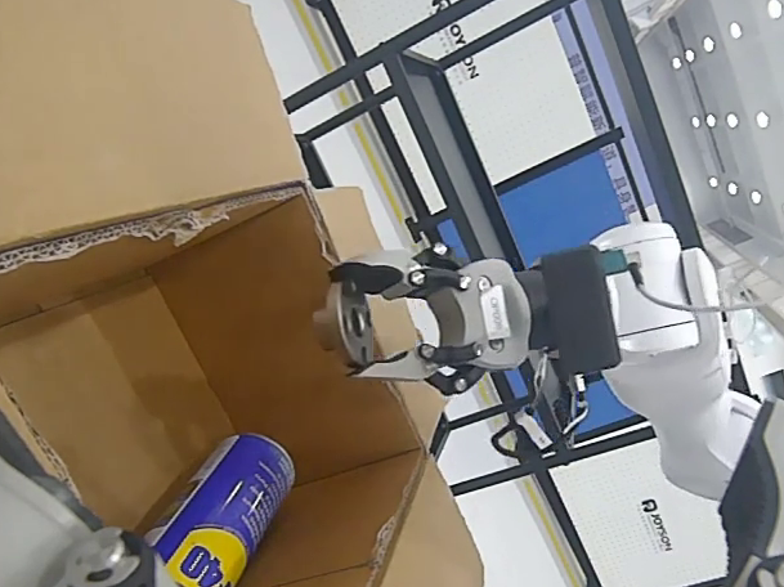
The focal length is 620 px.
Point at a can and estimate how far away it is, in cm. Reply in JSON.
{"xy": [207, 538], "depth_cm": 36.8}
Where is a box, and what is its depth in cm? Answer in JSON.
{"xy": [81, 131], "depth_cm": 23.4}
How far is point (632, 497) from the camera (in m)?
3.35
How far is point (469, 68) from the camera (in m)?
2.88
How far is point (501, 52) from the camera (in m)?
2.83
